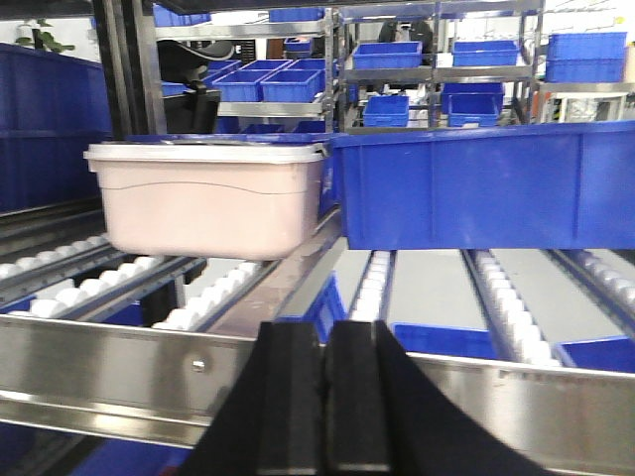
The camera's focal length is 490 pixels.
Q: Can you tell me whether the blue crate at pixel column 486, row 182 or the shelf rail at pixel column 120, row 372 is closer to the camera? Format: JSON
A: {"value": "shelf rail"}
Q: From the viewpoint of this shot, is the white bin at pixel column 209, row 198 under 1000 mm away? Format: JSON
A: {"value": true}
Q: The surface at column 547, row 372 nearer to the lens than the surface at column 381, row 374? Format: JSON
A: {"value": false}
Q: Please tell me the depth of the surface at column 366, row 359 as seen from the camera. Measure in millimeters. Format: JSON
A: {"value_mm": 102}
